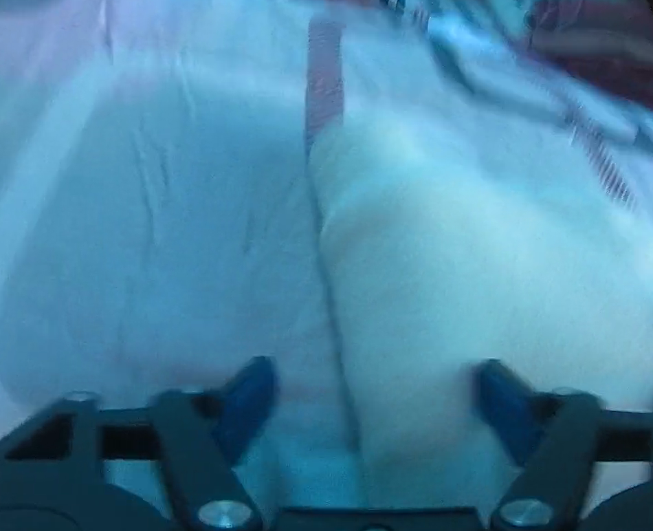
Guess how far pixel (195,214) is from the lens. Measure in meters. Around 0.210 m.
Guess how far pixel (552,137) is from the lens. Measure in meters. Around 0.351 m.
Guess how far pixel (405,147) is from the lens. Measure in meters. Around 0.193 m.
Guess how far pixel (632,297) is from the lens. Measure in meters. Around 0.172 m.
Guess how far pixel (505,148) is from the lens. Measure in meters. Around 0.317 m.
